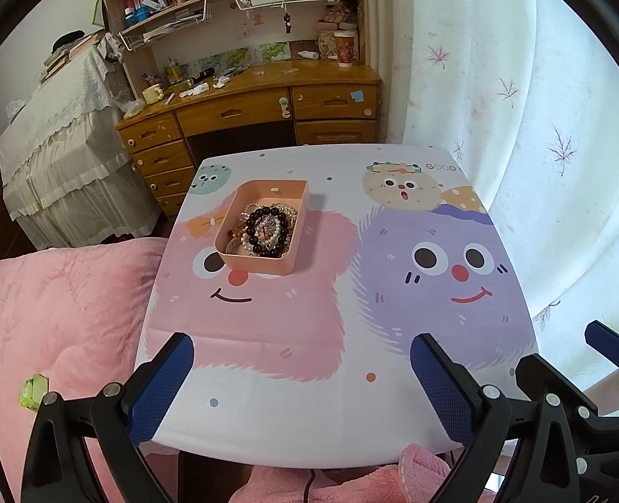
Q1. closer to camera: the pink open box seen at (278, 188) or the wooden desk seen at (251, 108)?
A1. pink open box

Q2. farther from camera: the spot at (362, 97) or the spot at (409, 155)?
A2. spot at (362, 97)

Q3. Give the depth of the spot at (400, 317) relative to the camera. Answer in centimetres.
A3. 35

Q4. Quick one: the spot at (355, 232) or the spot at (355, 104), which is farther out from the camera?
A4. spot at (355, 104)

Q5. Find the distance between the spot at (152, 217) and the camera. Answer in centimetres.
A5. 134

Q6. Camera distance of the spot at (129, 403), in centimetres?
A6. 6

